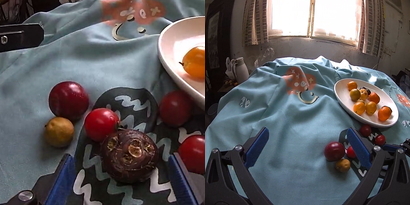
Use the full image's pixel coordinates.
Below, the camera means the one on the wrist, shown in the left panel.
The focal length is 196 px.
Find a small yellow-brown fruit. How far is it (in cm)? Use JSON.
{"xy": [59, 131], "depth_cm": 15.9}
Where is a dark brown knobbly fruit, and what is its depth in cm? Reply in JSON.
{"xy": [130, 156], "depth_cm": 13.5}
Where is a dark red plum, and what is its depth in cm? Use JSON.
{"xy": [69, 100], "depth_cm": 17.3}
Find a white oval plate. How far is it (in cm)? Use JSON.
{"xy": [184, 35], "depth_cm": 25.8}
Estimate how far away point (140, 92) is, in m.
0.201
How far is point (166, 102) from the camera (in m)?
0.168
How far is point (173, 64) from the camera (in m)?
0.204
